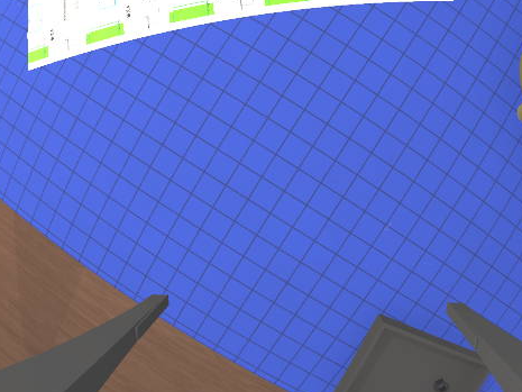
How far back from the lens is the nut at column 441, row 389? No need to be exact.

25 cm.

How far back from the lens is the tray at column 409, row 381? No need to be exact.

25 cm.

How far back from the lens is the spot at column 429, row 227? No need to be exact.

24 cm.

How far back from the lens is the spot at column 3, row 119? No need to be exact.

26 cm.

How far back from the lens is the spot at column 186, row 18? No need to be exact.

24 cm.

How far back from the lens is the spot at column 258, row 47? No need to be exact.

24 cm.

